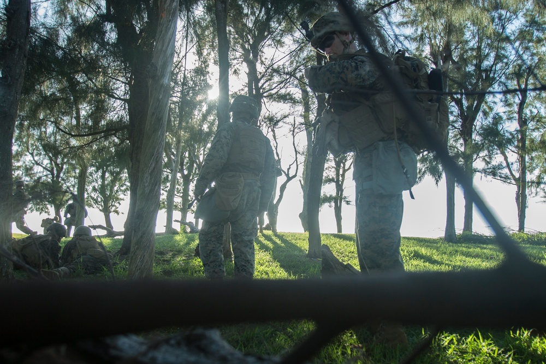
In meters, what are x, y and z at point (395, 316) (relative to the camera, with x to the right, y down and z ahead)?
(0.15, 0.17, 0.44)

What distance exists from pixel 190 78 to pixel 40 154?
4.61 metres

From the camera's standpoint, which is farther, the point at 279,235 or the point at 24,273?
the point at 279,235

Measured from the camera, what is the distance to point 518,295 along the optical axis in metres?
0.47

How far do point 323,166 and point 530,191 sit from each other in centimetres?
1493

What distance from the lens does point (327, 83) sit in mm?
2188

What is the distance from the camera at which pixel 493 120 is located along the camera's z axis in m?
3.47

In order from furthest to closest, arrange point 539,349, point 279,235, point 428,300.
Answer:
point 279,235 → point 539,349 → point 428,300

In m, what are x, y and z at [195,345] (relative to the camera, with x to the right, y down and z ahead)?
(-0.11, 0.22, 0.48)

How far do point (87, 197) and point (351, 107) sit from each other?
21.4 meters

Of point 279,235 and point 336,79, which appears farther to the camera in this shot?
point 279,235

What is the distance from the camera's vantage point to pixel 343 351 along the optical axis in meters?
2.08

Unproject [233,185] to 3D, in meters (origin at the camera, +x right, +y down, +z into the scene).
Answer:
(-0.35, 0.03, 3.18)

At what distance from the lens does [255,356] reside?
0.51 m

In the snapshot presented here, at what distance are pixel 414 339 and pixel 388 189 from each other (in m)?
1.07

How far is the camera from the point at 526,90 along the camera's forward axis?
0.79 meters

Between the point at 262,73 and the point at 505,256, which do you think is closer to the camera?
the point at 505,256

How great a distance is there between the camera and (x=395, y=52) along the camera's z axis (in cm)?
206

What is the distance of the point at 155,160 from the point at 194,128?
4443 millimetres

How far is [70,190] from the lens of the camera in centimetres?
114

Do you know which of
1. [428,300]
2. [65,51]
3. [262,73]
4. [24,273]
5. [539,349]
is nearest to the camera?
[428,300]

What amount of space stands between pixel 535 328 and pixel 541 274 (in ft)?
0.27

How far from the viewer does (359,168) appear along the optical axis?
2.35 m
